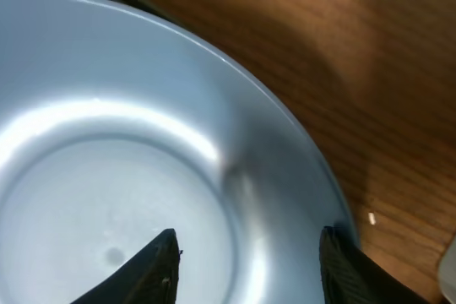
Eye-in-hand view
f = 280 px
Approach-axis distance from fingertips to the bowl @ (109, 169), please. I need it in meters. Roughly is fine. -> 0.04 meters.
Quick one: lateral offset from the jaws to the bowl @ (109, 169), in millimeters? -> Left 63 millimeters.
